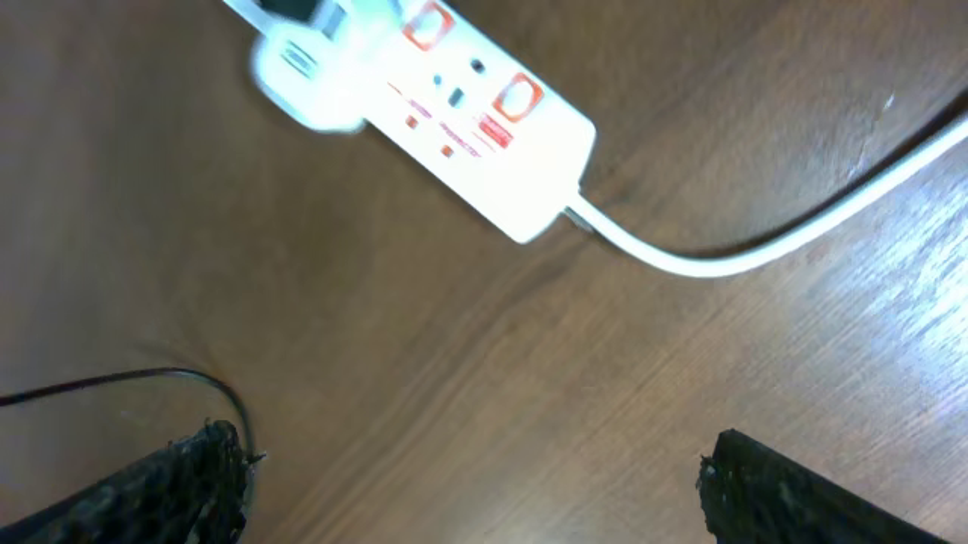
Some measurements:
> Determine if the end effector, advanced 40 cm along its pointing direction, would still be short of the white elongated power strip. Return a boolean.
false
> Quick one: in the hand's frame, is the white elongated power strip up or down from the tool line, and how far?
6.5 cm up
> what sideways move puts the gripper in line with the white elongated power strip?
4.4 cm to the left
